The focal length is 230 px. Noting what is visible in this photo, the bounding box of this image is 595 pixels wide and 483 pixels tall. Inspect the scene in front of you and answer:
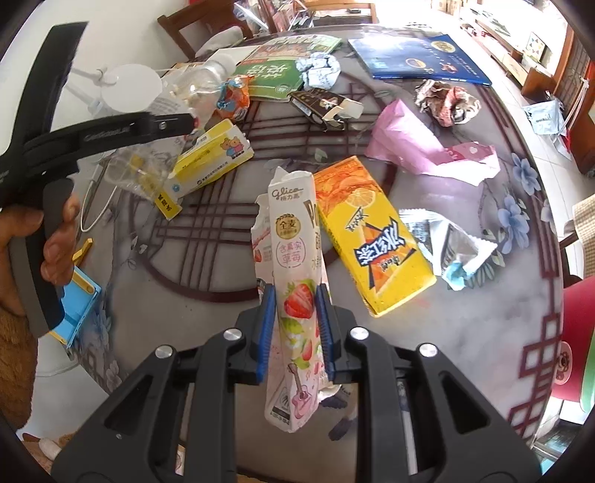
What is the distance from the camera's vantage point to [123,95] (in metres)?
0.33

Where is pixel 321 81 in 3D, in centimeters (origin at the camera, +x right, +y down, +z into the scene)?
(3.8, -22.1, 28.0)

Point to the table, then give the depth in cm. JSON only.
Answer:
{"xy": [464, 335], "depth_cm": 15.3}

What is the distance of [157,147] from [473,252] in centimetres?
23.1

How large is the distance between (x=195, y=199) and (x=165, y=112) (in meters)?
0.15

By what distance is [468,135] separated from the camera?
220 millimetres

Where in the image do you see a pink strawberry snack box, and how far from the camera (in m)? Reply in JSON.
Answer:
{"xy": [293, 293], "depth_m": 0.116}

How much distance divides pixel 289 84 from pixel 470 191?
30.5 centimetres

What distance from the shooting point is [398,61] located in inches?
11.35

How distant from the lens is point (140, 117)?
0.305ft

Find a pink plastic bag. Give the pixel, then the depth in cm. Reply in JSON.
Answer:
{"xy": [415, 148], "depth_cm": 19.0}

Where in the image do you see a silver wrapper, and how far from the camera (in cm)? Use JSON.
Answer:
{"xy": [447, 245], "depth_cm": 12.7}

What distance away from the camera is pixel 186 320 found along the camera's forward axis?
223 mm

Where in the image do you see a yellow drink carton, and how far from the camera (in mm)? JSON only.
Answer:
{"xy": [376, 238], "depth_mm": 169}

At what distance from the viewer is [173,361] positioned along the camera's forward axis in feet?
0.20

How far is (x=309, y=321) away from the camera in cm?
11.7

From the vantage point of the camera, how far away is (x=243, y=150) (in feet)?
0.89

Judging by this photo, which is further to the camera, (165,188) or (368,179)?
(165,188)

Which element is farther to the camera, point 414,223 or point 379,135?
point 379,135

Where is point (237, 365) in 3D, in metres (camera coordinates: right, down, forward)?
(-0.020, 0.045, 0.067)

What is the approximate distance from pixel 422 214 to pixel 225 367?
0.14 meters

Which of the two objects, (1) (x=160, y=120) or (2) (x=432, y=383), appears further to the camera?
(1) (x=160, y=120)
